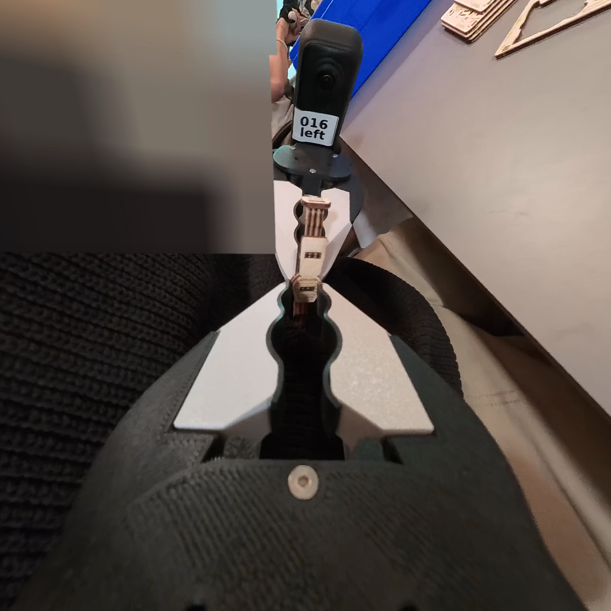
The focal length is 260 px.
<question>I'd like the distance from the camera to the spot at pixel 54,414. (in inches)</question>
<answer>The camera is 4.1 in from the spot at pixel 54,414.</answer>
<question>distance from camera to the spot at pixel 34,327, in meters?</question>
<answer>0.109 m, roughly.</answer>
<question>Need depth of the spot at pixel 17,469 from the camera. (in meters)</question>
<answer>About 0.094 m.</answer>
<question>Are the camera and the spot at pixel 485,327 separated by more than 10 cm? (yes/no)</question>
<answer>yes</answer>
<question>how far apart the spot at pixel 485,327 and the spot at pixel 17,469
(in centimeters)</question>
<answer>Looks like 29.8 cm.</answer>
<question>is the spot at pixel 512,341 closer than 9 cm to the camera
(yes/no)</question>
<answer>no</answer>
